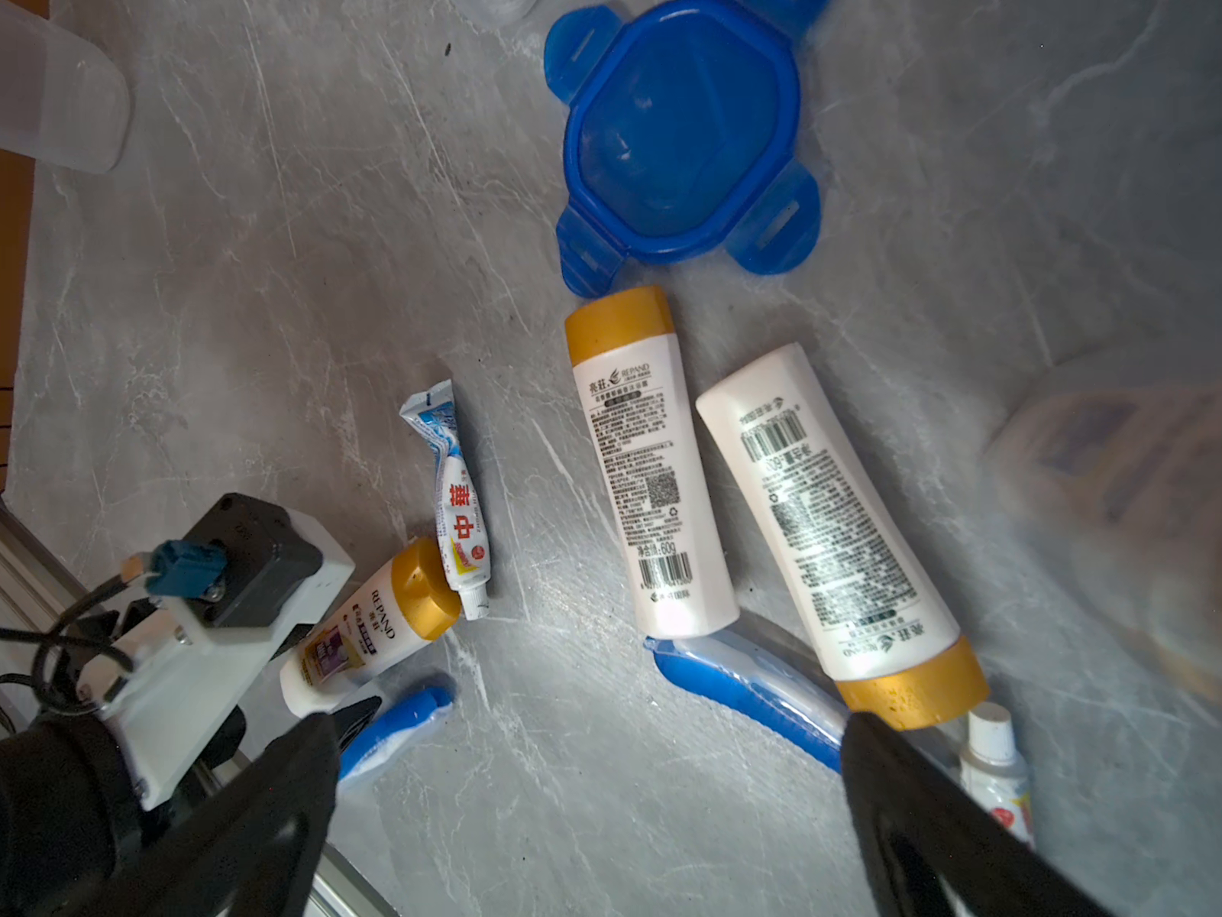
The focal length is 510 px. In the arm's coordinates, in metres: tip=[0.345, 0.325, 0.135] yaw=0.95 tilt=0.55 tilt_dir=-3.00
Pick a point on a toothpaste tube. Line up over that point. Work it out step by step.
Toothpaste tube: pixel (428, 409)
Spot straight below the gripper: (694, 584)
Error right in the picture ≈ -0.121 m
Error up in the picture ≈ 0.056 m
Picture right, in the arm's axes = (cos(yaw), sin(yaw)) = (cos(0.95), sin(0.95)) = (0.582, 0.813)
Picture up, in the arm's axes = (-sin(yaw), cos(yaw)) = (-0.813, 0.582)
Move = error right * picture right + error up * picture up = -0.121 * (0.582, 0.813) + 0.056 * (-0.813, 0.582) = (-0.116, -0.066) m
Target = tip + move = (0.345, 0.325) + (-0.116, -0.066) = (0.229, 0.259) m
Distance to move = sqrt((-0.116)^2 + (-0.066)^2) = 0.133 m
Lined up to begin with (within 0.02 m)? 0.133 >= 0.02, so no
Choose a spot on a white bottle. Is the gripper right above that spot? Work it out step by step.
White bottle: pixel (622, 329)
Spot straight below the gripper: (694, 584)
Error right in the picture ≈ -0.028 m
Error up in the picture ≈ 0.083 m
Picture right, in the arm's axes = (cos(yaw), sin(yaw)) = (cos(0.95), sin(0.95)) = (0.582, 0.813)
Picture up, in the arm's axes = (-sin(yaw), cos(yaw)) = (-0.813, 0.582)
Move = error right * picture right + error up * picture up = -0.028 * (0.582, 0.813) + 0.083 * (-0.813, 0.582) = (-0.084, 0.026) m
Target = tip + move = (0.345, 0.325) + (-0.084, 0.026) = (0.261, 0.351) m
Distance to move = sqrt((-0.084)^2 + 0.026^2) = 0.088 m
Lined up (within 0.02 m)? 0.088 >= 0.02, so no
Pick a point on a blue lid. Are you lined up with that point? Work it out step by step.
Blue lid: pixel (677, 87)
Spot straight below the gripper: (694, 584)
Error right in the picture ≈ -0.011 m
Error up in the picture ≈ 0.164 m
Picture right, in the arm's axes = (cos(yaw), sin(yaw)) = (cos(0.95), sin(0.95)) = (0.582, 0.813)
Picture up, in the arm's axes = (-sin(yaw), cos(yaw)) = (-0.813, 0.582)
Move = error right * picture right + error up * picture up = -0.011 * (0.582, 0.813) + 0.164 * (-0.813, 0.582) = (-0.140, 0.087) m
Target = tip + move = (0.345, 0.325) + (-0.140, 0.087) = (0.205, 0.412) m
Distance to move = sqrt((-0.140)^2 + 0.087^2) = 0.165 m
Lined up (within 0.02 m)? 0.165 >= 0.02, so no
